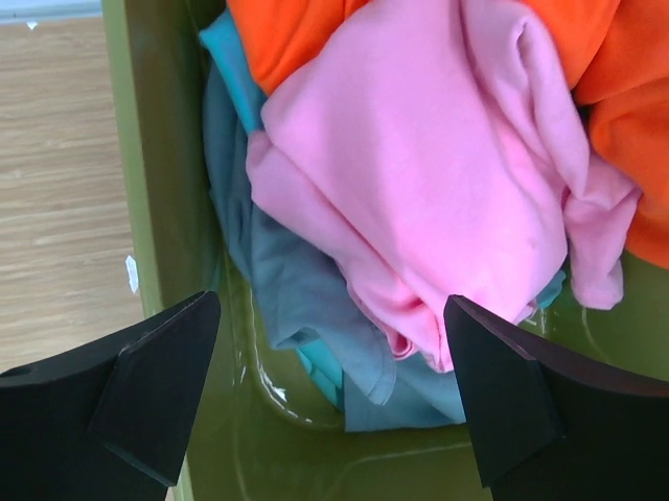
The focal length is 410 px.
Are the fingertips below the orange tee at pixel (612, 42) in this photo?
yes
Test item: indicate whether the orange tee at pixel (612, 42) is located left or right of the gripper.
right
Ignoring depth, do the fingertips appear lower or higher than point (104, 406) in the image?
higher
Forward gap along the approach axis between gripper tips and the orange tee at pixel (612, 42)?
3.8 inches
